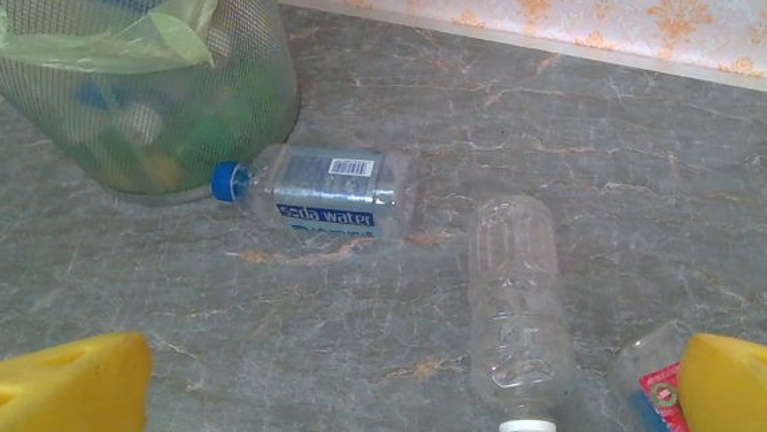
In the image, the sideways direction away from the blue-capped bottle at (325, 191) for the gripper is right.
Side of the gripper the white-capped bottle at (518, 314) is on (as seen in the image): right
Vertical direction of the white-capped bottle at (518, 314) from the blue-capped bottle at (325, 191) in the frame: down
